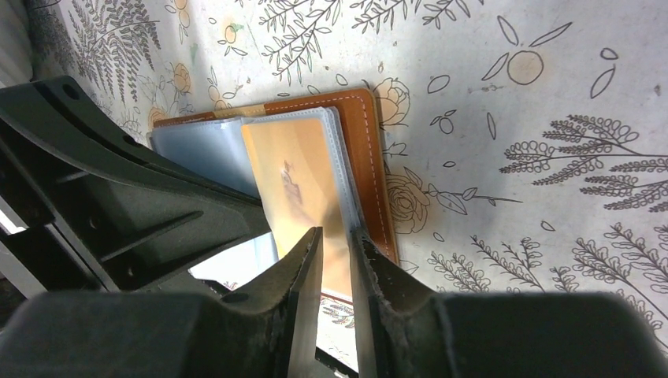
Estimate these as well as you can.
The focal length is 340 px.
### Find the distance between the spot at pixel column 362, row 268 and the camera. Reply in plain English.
Around 3.8 inches.

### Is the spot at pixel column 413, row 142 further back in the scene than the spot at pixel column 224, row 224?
No

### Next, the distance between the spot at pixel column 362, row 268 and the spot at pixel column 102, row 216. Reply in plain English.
I'd say 5.3 inches.

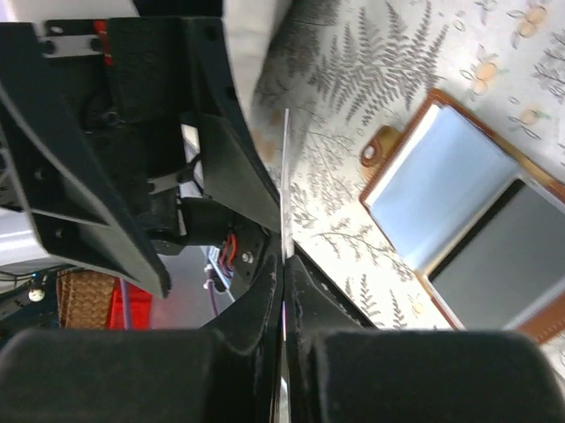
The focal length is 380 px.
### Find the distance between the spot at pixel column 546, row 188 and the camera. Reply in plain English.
Around 7.7 inches.

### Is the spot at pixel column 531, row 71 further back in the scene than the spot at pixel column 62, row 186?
Yes

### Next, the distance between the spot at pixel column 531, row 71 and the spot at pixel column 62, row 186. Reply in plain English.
I'd say 10.0 inches.

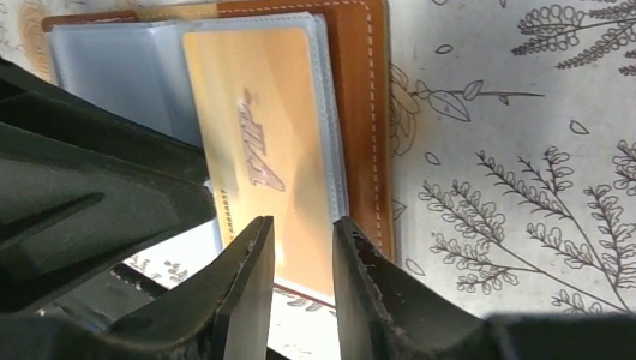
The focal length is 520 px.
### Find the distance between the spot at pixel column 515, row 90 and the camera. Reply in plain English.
Around 4.8 inches.

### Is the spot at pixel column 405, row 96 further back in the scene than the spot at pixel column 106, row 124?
No

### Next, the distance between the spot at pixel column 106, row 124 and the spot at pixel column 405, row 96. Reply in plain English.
I'd say 4.0 inches.

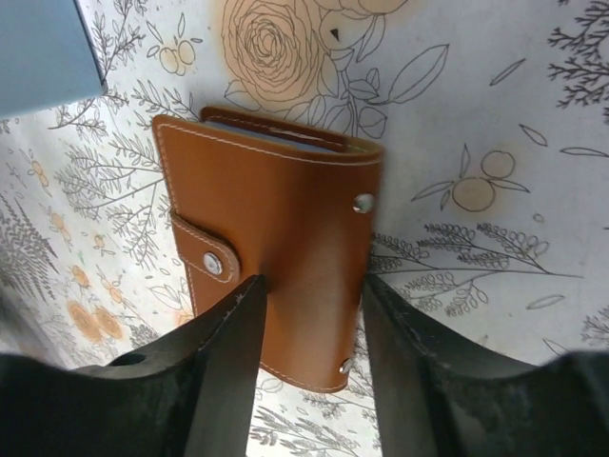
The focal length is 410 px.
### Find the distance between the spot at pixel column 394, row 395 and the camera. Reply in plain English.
Around 3.2 inches.

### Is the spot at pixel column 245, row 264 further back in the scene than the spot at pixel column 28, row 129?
No

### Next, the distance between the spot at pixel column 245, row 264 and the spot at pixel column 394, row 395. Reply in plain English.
I'd say 3.2 inches.

